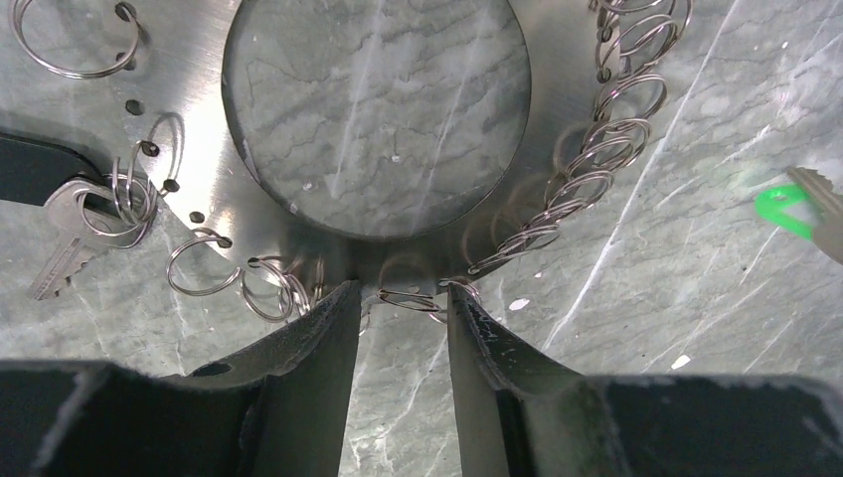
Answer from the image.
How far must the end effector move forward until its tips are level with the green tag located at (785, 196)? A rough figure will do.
Approx. 3 cm.

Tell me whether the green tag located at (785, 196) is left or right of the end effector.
Right.

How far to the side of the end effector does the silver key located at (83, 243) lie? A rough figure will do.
Left by 10 cm.

